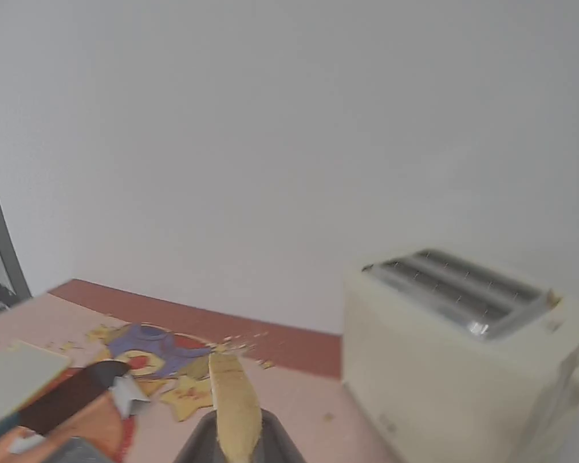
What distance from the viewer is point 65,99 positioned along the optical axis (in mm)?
612

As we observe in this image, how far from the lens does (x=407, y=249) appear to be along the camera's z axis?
358 millimetres

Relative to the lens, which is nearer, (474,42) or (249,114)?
(474,42)

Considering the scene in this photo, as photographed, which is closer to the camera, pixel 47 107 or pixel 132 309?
pixel 132 309

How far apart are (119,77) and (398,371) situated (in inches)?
26.37

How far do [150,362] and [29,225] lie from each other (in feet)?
3.390

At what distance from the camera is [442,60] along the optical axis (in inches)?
11.43

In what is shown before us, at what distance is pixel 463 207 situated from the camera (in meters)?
0.319

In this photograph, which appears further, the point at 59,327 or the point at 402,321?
the point at 59,327

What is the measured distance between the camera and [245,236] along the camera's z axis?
46.7 cm

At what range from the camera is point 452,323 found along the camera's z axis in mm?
202

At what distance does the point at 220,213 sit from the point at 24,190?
100.0 centimetres

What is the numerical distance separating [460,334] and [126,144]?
62.8 centimetres

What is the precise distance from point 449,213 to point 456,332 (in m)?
0.178

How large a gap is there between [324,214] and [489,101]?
9.31 inches

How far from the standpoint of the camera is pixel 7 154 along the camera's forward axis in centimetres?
89.7

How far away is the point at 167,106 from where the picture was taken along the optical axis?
1.548 feet

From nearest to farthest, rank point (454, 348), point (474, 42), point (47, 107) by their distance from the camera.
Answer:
1. point (454, 348)
2. point (474, 42)
3. point (47, 107)

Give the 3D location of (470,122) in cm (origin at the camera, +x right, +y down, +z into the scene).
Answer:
(19.6, -11.9, 29.5)

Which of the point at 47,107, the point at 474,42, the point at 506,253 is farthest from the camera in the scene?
the point at 47,107

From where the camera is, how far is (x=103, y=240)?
670mm

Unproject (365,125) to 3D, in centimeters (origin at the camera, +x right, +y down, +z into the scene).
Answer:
(9.1, -12.6, 34.7)

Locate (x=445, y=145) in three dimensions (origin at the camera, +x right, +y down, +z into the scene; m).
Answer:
(0.173, -0.096, 0.313)
